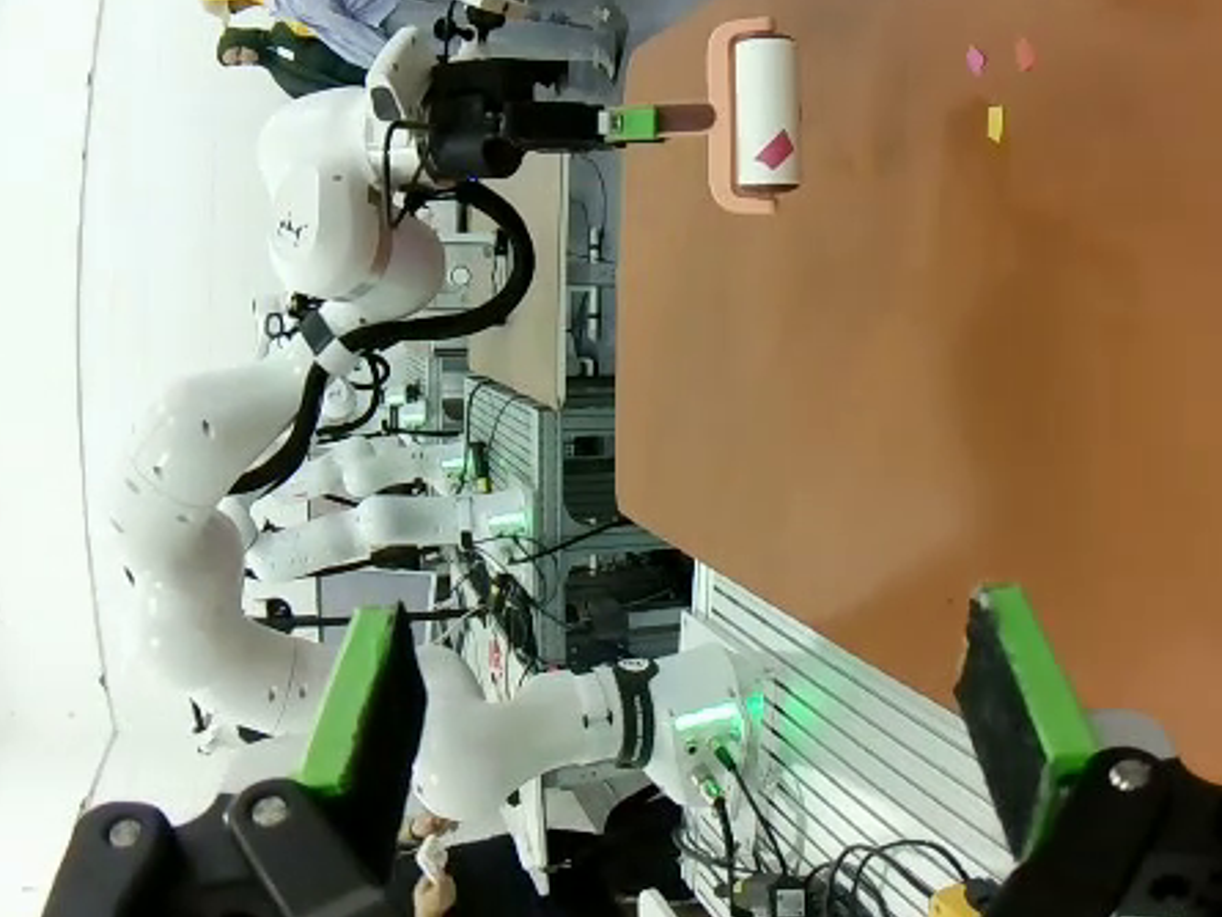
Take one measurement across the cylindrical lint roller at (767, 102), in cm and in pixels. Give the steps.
Real span ≈ 10.5 cm
Endpoints: (767, 37), (767, 188)
Apparent span = 188 − 37 = 151 px
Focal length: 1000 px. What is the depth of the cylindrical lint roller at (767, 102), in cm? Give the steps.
Depth = focal length × real span / apparent span = 1000 × 10.5 / 151 = 69.5 cm
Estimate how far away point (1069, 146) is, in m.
0.549
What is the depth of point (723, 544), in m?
1.014
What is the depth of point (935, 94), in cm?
67.5
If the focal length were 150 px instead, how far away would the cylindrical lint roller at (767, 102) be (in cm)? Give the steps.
Depth = focal length × real span / apparent span = 150 × 10.5 / 151 = 10.4 cm
